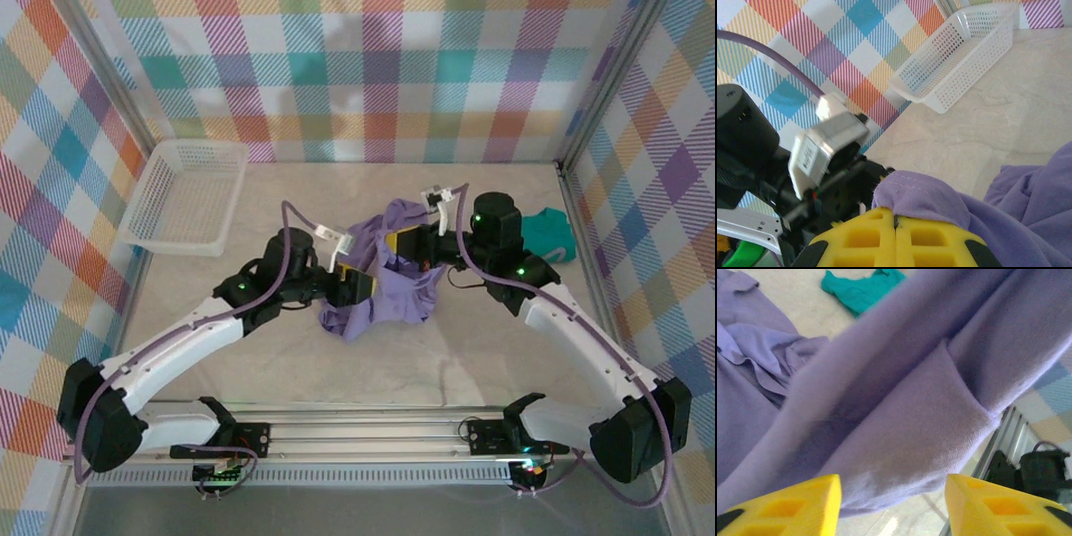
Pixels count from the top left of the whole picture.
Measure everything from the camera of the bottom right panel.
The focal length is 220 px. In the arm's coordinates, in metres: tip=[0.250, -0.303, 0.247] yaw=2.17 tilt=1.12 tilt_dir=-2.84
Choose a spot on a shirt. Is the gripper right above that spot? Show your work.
Shirt: at (905, 431)
Going straight down, the gripper lands at: (794, 524)
Gap right in the picture ≈ 0.007 m
Gap up in the picture ≈ 0.026 m
Picture right, in the arm's axes = (cos(yaw), sin(yaw)) = (cos(2.17), sin(2.17)) = (-0.564, 0.826)
Picture up, in the arm's axes = (-sin(yaw), cos(yaw)) = (-0.826, -0.564)
Move = gap right × picture right + gap up × picture up = 0.007 × (-0.564, 0.826) + 0.026 × (-0.826, -0.564) = (-0.025, -0.009) m
Target = tip + move = (0.250, -0.303) + (-0.025, -0.009) = (0.225, -0.312) m
Distance to move = √((-0.025)² + (-0.009)²) = 0.027 m
Lined up (within 0.02 m)? 0.027 ≥ 0.02, so no
